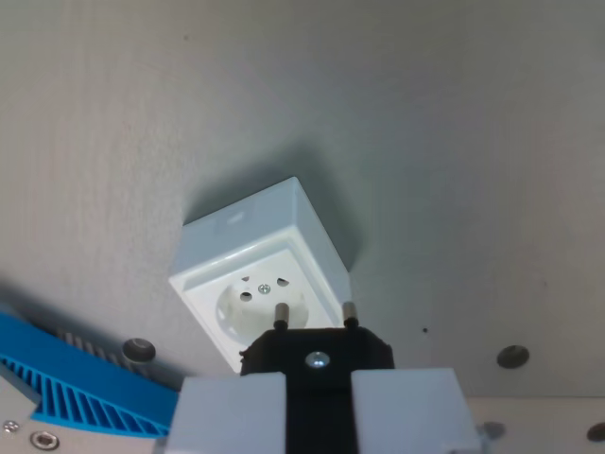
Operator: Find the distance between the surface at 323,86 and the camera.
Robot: Its depth is about 10.0 inches.
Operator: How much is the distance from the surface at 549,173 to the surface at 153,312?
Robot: I get 8.1 inches.
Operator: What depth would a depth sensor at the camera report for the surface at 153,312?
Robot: About 12.5 inches.
